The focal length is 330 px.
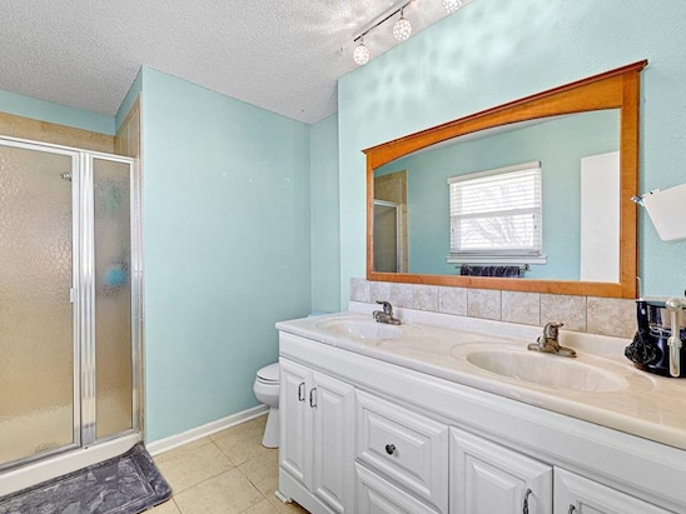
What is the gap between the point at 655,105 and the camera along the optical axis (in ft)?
3.56

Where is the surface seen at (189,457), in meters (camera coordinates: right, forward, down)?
(-0.93, 2.04, 1.22)

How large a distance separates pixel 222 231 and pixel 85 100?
148 centimetres

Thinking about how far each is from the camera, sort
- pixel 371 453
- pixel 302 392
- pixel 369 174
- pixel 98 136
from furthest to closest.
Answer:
1. pixel 98 136
2. pixel 369 174
3. pixel 302 392
4. pixel 371 453

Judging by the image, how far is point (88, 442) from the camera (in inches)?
79.8

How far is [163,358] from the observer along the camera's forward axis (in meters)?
2.13

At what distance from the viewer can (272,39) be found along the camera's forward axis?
1.85 meters

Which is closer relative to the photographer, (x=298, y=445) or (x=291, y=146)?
(x=298, y=445)

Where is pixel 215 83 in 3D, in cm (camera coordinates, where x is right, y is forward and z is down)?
(-86, 228, -117)

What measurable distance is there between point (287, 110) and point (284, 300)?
155cm

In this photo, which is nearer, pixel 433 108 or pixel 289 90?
pixel 433 108

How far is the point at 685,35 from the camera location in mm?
1025

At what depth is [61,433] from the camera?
6.51 ft

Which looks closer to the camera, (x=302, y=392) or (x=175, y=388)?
(x=302, y=392)

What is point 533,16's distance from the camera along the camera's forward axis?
4.42 ft

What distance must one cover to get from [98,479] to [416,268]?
207 cm

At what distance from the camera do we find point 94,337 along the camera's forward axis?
82.3 inches

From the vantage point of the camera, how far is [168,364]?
2153mm

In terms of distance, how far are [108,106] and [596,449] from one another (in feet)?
11.5

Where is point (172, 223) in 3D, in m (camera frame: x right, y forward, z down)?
(-1.10, 2.17, -0.22)

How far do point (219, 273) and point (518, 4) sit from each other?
88.3 inches

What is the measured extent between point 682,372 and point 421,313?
99 cm

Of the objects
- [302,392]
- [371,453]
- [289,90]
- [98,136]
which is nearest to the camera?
[371,453]
